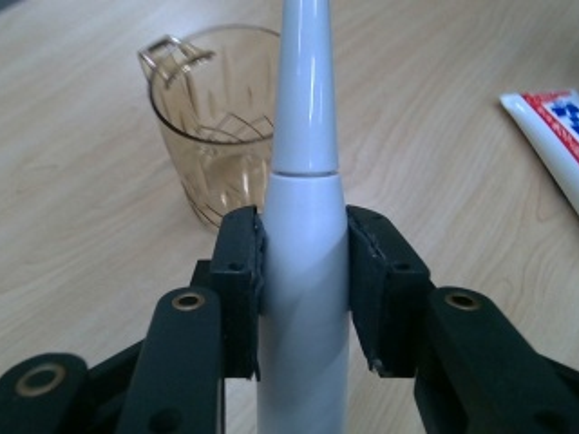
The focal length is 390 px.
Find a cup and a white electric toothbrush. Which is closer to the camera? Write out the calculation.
Cup: pixel (208, 69), depth ~ 21.6 cm
White electric toothbrush: pixel (304, 302), depth ~ 8.8 cm
Depths: 8.8 < 21.6
Answer: white electric toothbrush
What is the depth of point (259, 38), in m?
0.202
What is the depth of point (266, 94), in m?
0.237
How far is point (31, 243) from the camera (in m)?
0.251
